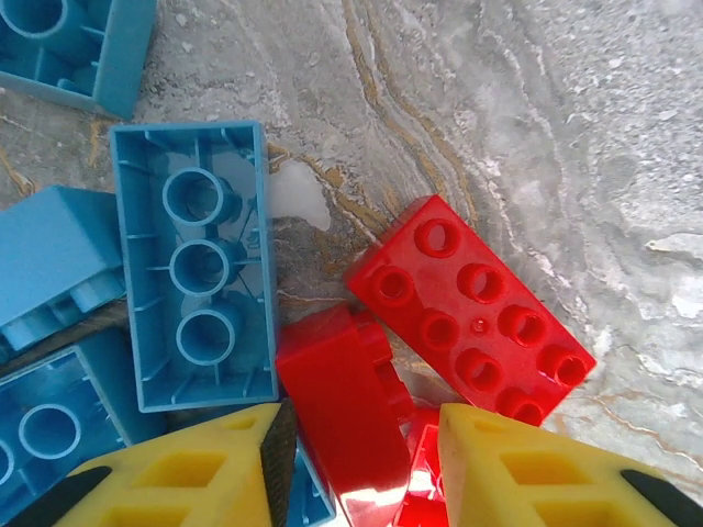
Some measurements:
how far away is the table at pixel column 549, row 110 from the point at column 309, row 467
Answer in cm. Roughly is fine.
12 centimetres
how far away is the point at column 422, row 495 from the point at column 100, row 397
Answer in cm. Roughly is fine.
9 centimetres
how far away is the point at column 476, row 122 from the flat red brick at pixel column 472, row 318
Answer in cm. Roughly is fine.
6 centimetres
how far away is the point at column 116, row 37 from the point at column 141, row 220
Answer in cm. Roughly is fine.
4 centimetres
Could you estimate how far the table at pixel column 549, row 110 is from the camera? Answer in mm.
125 millimetres
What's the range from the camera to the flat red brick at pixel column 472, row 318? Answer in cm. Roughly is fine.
11 centimetres
